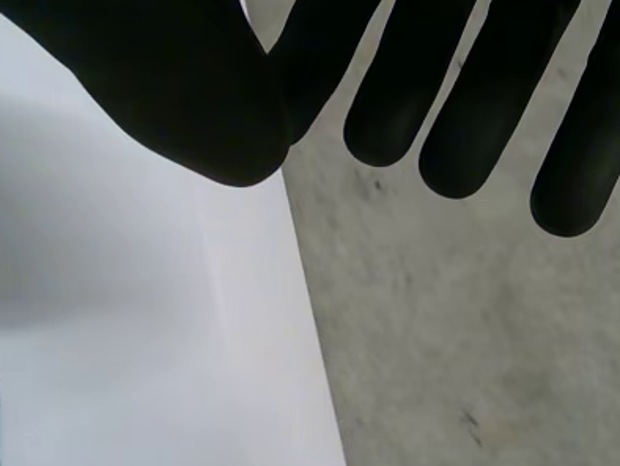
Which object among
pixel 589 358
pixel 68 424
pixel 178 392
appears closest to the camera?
pixel 68 424

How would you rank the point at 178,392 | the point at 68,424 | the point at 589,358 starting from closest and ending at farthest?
1. the point at 68,424
2. the point at 178,392
3. the point at 589,358

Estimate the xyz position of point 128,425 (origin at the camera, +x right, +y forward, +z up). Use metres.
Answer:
(-0.072, 0.260, -0.077)

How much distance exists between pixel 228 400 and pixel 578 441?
0.914 ft

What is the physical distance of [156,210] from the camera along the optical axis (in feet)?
1.052

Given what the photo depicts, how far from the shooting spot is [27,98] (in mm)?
253

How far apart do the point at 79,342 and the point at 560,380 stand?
1.175ft

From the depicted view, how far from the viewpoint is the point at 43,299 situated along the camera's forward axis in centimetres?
23.4

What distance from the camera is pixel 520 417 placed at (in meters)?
0.469

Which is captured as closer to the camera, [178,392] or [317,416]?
[178,392]

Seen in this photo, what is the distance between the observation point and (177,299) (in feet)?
1.044

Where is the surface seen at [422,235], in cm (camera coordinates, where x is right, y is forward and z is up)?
(9.1, 49.5, -0.2)

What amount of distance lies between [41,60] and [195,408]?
0.171 metres

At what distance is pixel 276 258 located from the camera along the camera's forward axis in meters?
0.467

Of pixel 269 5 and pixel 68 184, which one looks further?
pixel 269 5

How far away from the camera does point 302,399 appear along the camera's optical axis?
17.68 inches

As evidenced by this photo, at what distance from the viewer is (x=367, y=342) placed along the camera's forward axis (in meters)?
0.507

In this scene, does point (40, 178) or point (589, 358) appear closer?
point (40, 178)

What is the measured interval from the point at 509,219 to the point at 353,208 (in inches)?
4.98

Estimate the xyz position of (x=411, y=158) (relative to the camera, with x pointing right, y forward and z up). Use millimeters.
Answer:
(83, 498, 61)

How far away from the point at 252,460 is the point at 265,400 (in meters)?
0.043

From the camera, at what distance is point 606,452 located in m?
0.449

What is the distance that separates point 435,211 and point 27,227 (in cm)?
32.7
